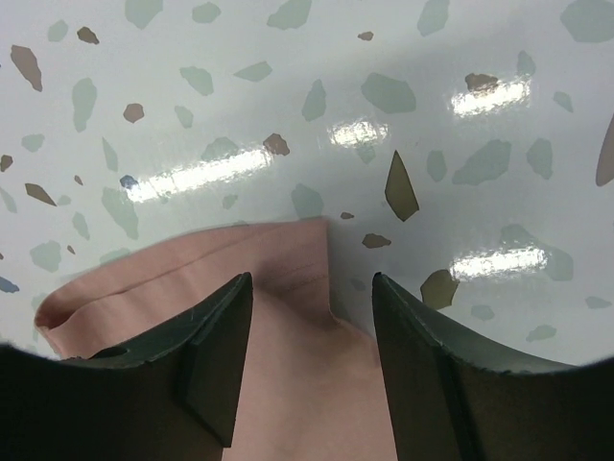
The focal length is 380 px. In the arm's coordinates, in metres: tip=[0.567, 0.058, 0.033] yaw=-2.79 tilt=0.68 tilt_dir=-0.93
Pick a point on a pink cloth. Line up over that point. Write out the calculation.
Pink cloth: pixel (312, 402)
Spot straight below the gripper: (320, 269)
Offset right in the image ≈ -0.005 m
Offset up in the image ≈ -0.072 m
Image right, in the arm's axes = (cos(yaw), sin(yaw)) = (cos(-2.79), sin(-2.79)) = (-0.939, -0.344)
Image up, in the arm's axes = (-sin(yaw), cos(yaw)) = (0.344, -0.939)
Move = offset right × image right + offset up × image up = -0.005 × (-0.939, -0.344) + (-0.072) × (0.344, -0.939) = (-0.020, 0.069) m
Target = tip + move = (0.567, 0.058) + (-0.020, 0.069) = (0.547, 0.127) m
Length of the move = √((-0.020)² + 0.069²) = 0.072 m
Lined up to begin with (within 0.02 m)? 0.072 ≥ 0.02, so no
